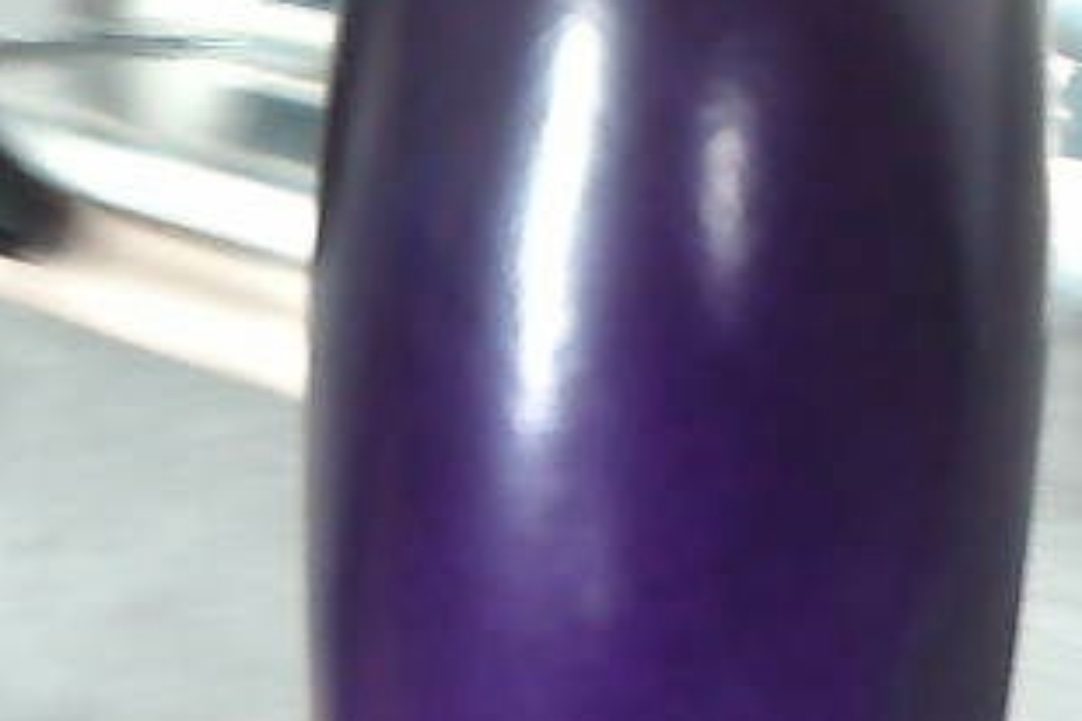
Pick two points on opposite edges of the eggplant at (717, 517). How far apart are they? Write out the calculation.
True size: about 3.8 cm
Endpoints: (309, 517), (1024, 517)
Apparent size = 1024 - 309 = 715 px
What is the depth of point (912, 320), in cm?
7.5
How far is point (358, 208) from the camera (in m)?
0.079
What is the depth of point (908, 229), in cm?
7.4
